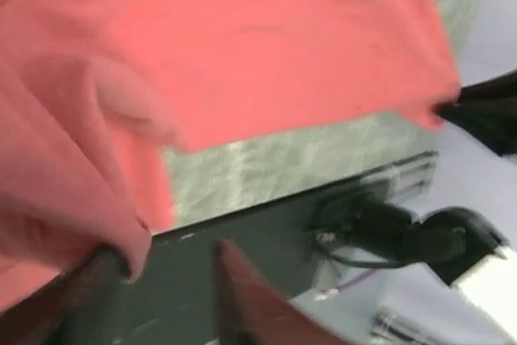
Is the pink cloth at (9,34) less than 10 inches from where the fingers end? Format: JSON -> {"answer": true}
